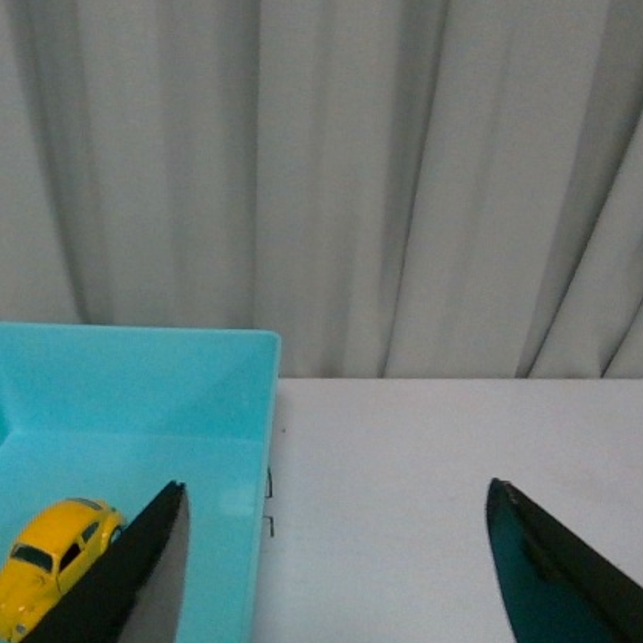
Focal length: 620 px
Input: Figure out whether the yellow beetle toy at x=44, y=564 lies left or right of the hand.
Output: left
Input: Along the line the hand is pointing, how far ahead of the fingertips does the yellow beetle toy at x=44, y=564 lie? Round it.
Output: 7 inches
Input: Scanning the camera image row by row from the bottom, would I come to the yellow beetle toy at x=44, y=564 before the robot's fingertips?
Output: yes
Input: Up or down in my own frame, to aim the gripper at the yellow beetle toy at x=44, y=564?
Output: down
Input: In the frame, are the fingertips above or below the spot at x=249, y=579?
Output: above
